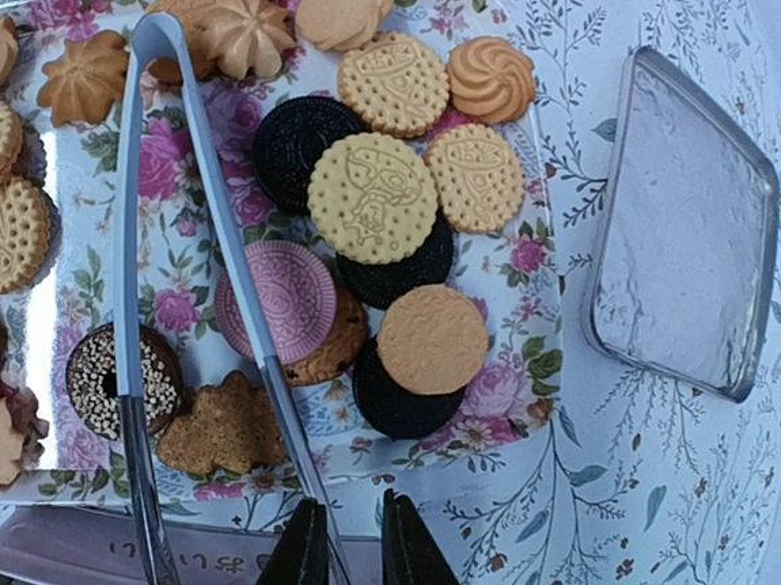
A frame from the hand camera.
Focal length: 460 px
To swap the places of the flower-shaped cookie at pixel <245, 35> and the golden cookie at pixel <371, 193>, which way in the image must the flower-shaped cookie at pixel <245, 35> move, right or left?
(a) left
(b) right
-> (b)
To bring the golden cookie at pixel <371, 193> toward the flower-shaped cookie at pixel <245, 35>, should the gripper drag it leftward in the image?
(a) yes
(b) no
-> (a)
